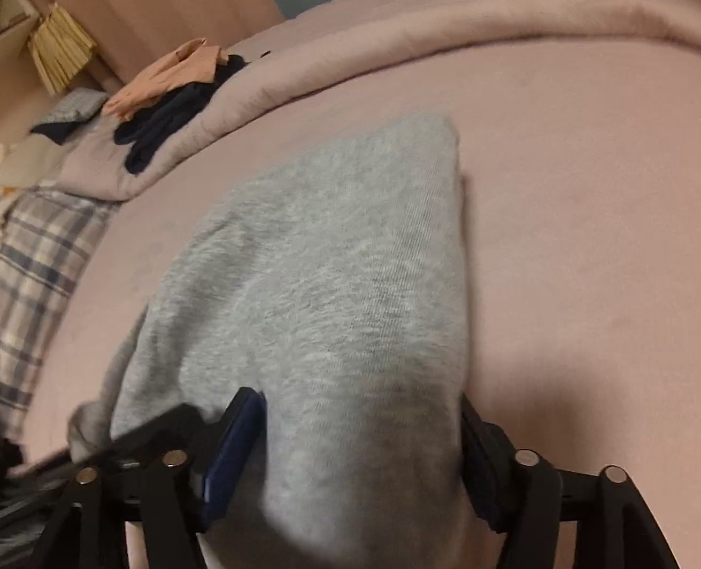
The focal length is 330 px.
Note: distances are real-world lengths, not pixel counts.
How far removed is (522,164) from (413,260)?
0.176m

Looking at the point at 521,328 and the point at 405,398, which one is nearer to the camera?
the point at 405,398

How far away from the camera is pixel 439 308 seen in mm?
117

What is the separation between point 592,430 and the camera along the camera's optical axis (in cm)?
11.4

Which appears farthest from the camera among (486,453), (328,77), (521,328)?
(328,77)

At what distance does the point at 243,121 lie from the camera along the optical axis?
557 mm

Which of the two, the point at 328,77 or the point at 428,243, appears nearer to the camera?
the point at 428,243

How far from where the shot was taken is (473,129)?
0.926 feet

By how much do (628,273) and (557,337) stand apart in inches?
2.75

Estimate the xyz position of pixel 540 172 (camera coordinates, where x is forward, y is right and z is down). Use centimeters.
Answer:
(21.9, 14.7, -9.0)

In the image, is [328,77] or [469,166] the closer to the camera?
[469,166]

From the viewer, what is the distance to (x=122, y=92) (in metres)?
0.524

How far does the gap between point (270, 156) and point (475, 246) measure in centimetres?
32.9

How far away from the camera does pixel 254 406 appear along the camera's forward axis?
10.3 cm

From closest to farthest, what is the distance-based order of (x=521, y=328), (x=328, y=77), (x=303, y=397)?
(x=303, y=397) < (x=521, y=328) < (x=328, y=77)

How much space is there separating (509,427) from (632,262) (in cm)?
13.1

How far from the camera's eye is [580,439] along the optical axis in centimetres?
11.4

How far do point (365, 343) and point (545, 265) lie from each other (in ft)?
0.431

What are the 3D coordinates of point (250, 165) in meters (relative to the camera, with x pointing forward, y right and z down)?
(0.435, -0.141, -0.169)

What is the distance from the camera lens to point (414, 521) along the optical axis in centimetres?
7.9

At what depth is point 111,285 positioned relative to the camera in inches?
17.89

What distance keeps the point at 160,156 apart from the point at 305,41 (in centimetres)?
40.9

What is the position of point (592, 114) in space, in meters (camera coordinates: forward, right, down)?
(0.234, 0.238, -0.176)
